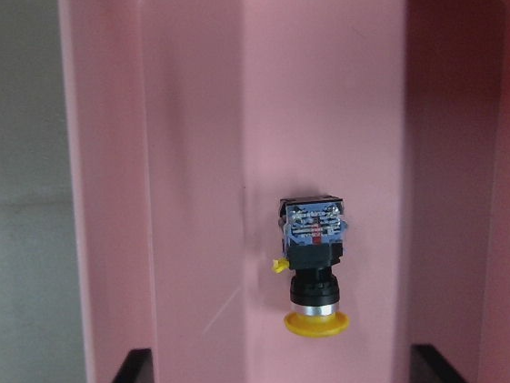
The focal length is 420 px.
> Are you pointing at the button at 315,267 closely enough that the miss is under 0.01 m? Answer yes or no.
No
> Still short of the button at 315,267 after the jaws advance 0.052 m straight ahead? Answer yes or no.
Yes
